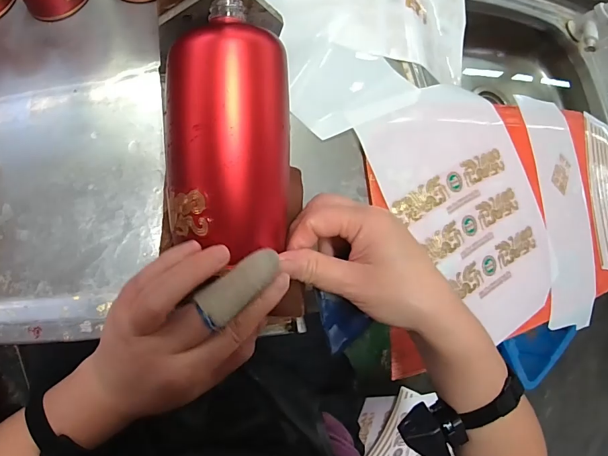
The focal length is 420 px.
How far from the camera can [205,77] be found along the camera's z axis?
0.24 meters

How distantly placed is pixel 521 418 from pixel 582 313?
0.912 feet

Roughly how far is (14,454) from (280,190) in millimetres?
284

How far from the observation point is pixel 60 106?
324 mm

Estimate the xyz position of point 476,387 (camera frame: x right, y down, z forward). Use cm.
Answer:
(13.2, 11.9, 27.5)

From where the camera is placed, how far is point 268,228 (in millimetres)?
271

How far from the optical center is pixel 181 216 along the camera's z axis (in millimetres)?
249

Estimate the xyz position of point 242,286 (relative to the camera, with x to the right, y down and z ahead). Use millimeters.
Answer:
(-34, 33, 231)

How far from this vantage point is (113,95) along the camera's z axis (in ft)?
1.12

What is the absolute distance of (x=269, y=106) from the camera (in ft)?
0.86

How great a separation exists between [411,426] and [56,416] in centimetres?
26.3

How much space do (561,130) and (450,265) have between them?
0.991 ft

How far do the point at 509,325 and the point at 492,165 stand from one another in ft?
0.60

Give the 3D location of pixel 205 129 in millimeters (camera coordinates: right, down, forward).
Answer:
(-60, -62, 247)

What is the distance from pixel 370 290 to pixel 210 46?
185mm

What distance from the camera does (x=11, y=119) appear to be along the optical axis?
30.8 cm

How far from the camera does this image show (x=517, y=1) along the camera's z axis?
53.2cm

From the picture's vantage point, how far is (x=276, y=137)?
0.884ft
